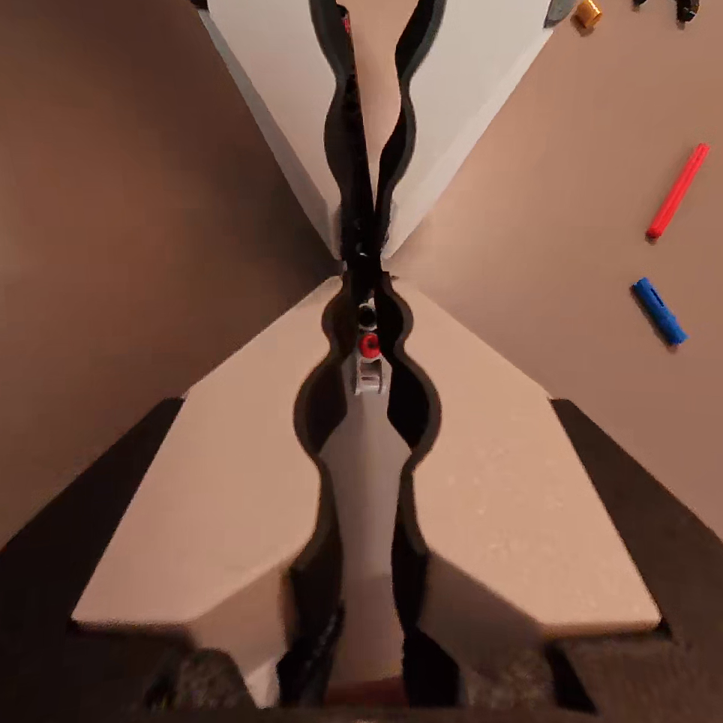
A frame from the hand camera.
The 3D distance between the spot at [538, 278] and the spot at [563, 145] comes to 5.3 centimetres.
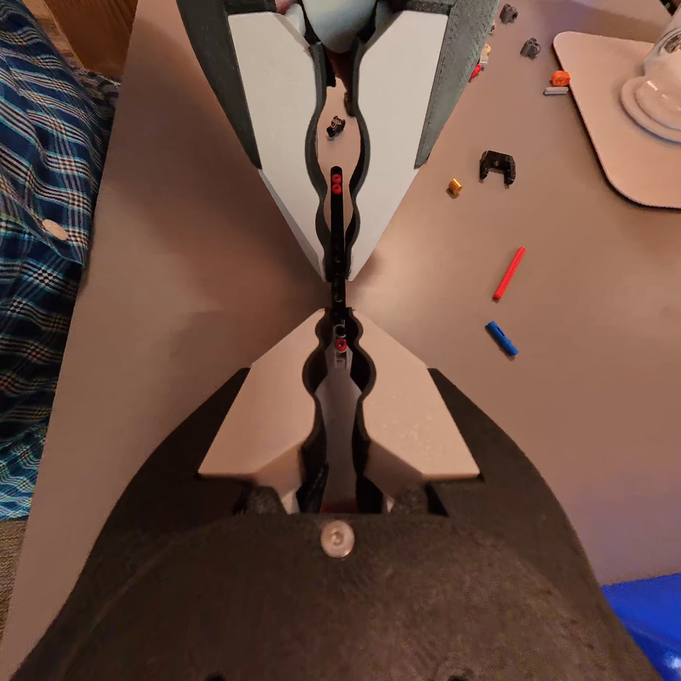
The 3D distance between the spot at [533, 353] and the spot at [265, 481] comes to 17.7 centimetres.
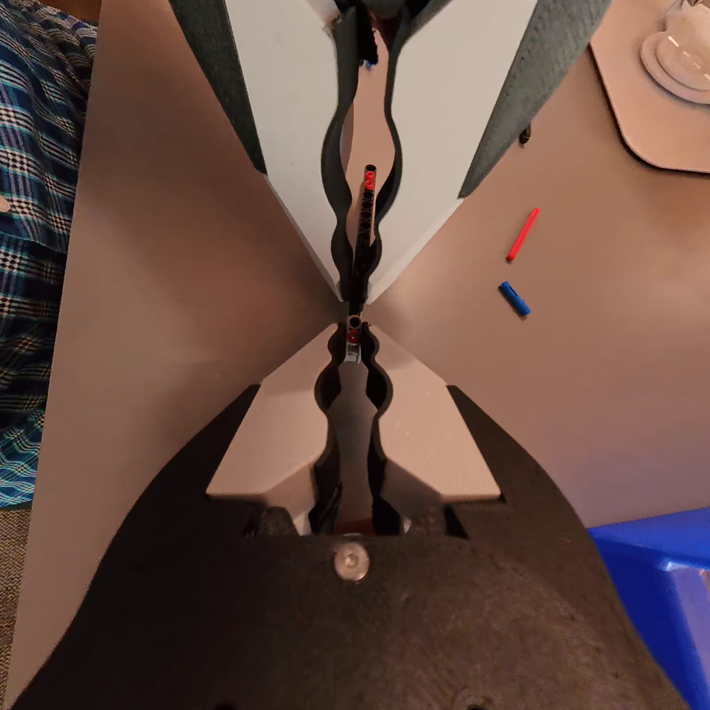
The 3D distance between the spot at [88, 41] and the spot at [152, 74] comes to 5.7 centimetres.
